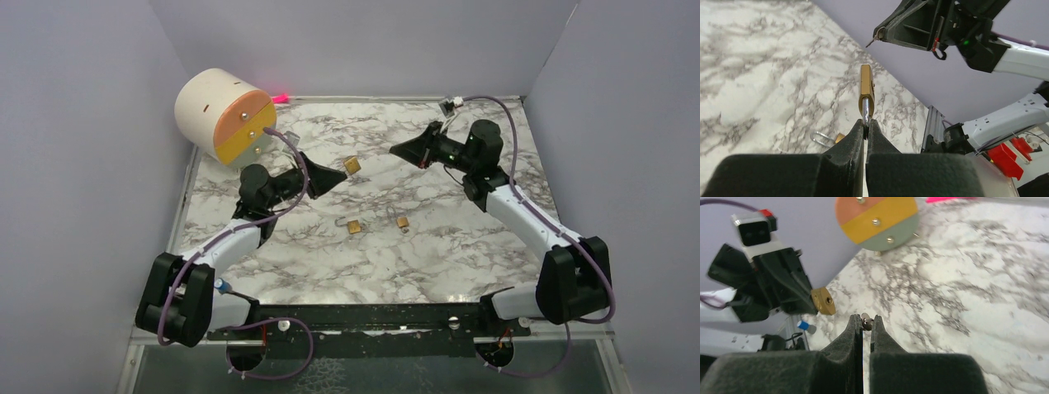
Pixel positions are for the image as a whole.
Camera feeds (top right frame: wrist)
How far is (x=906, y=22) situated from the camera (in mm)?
232

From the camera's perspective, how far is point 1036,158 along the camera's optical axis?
6.453 feet

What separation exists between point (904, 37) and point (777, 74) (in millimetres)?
333

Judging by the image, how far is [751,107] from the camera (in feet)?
1.11

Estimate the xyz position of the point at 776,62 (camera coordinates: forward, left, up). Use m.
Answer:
(0.443, 0.250, 0.096)

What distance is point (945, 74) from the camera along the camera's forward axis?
2.465 feet

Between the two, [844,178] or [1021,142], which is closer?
[844,178]

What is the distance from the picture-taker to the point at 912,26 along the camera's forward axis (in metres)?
0.24

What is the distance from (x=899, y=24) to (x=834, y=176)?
217mm

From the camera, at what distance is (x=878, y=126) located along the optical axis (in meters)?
0.12

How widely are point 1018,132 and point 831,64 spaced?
0.55m

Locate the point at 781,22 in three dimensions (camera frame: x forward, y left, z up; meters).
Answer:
(0.551, 0.296, 0.243)

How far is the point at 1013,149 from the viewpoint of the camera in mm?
1231

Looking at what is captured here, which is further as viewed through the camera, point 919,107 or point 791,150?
point 919,107

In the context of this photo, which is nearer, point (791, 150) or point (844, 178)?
point (844, 178)

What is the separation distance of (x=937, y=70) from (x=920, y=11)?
55.0 centimetres

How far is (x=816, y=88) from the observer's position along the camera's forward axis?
0.47m

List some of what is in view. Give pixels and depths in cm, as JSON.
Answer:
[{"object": "brass padlock", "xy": [866, 88], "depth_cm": 13.2}]
